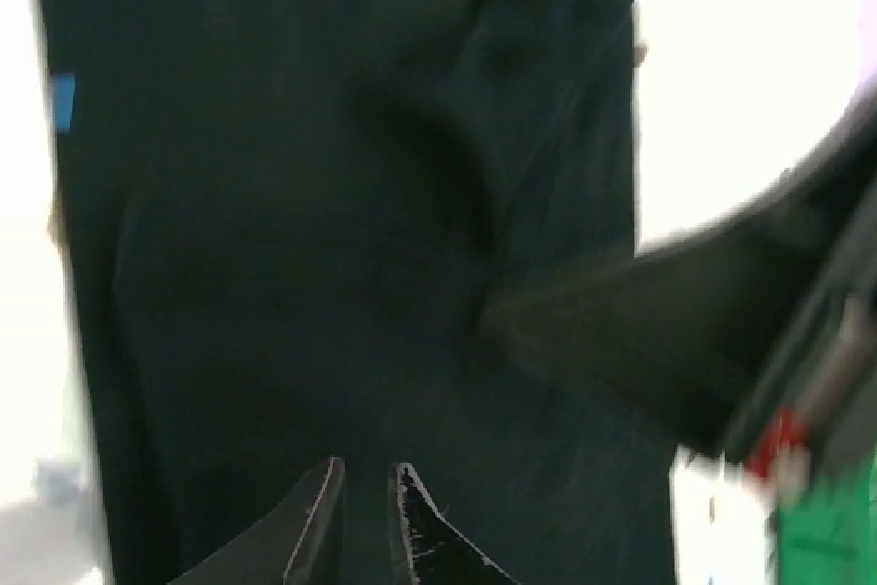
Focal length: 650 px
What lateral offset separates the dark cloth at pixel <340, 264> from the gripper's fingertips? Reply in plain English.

To line the gripper up with the dark cloth at pixel <340, 264>, it needs to move 0.009 m left.

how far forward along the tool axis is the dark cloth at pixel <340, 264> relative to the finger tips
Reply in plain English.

Depth-wise, along the approach, the dark cloth at pixel <340, 264> lies in front of the fingers by 0.074 m.

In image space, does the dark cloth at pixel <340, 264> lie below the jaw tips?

No.

